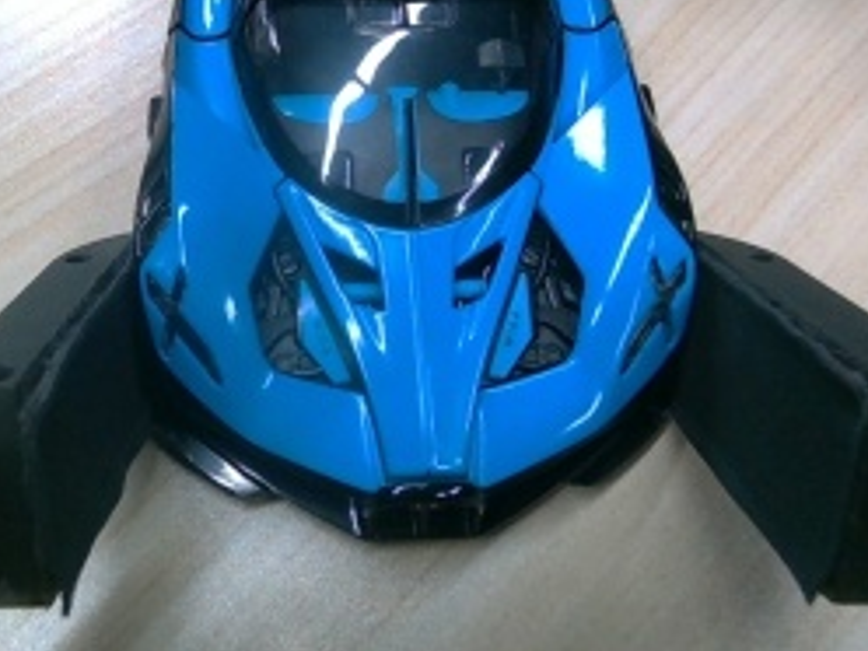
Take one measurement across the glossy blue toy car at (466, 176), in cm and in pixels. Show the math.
True size ≈ 6.1 cm
Endpoints: (145, 176), (680, 176)
Size in the image = 680 - 145 = 535 px
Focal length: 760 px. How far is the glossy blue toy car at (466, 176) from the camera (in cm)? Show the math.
Depth = focal length * true size / size in the image = 760 * 6.1 / 535 = 8.7 cm
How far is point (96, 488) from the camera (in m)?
0.075
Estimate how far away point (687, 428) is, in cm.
9.2
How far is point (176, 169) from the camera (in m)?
0.084
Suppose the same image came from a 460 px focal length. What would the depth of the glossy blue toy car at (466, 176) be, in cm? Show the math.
Depth = focal length * true size / size in the image = 460 * 6.1 / 535 = 5.2 cm
